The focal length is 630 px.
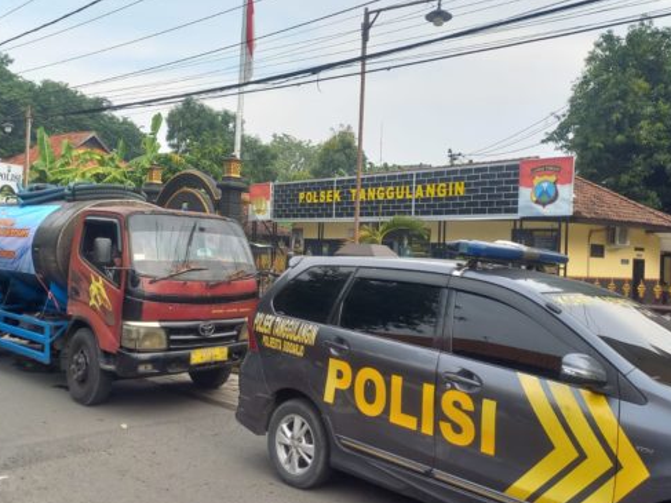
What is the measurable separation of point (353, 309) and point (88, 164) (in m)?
21.8

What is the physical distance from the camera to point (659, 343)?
3713mm

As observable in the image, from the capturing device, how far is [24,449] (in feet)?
17.7

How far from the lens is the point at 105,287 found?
681cm

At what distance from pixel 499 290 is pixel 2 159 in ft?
151

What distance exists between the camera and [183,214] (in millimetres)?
7524

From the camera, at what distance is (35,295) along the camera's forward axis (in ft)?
29.2

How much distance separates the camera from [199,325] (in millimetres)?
6931

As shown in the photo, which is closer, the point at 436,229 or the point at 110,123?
the point at 436,229

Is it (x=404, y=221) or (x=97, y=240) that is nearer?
(x=97, y=240)

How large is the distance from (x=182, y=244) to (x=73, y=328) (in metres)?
1.71

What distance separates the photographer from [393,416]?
13.4 ft

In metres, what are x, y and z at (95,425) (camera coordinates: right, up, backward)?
(-2.38, -1.73, -6.25)

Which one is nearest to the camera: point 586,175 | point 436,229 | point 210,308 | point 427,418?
point 427,418

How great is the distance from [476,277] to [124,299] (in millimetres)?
4060

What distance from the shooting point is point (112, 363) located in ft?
21.9

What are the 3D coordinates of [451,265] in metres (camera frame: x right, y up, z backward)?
(0.77, -0.09, -4.20)

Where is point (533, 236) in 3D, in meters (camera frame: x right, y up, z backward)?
(5.77, 0.44, -18.46)

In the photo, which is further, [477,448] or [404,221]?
[404,221]

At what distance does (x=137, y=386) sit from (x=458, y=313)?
548cm

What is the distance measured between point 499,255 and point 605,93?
22.8m

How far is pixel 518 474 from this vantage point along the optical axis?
136 inches

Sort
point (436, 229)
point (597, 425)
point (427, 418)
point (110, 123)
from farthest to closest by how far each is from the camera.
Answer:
point (110, 123) > point (436, 229) > point (427, 418) > point (597, 425)
